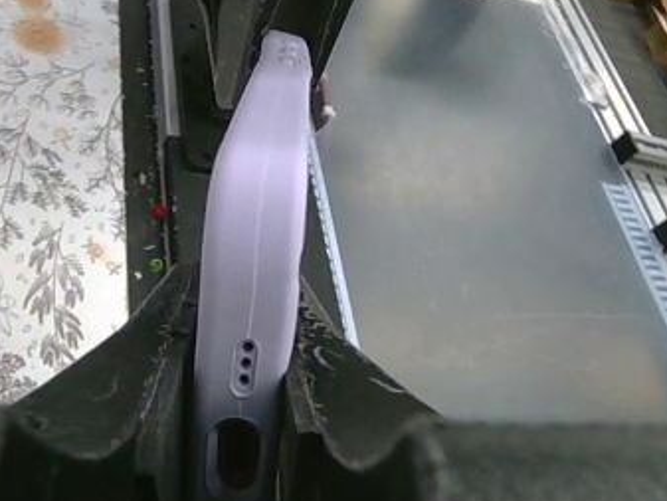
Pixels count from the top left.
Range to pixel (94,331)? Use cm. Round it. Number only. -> 46
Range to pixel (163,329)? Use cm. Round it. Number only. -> 11
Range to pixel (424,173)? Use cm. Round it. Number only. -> 69
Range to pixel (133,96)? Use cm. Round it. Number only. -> 57
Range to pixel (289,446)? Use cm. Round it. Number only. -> 9
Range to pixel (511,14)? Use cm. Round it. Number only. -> 93
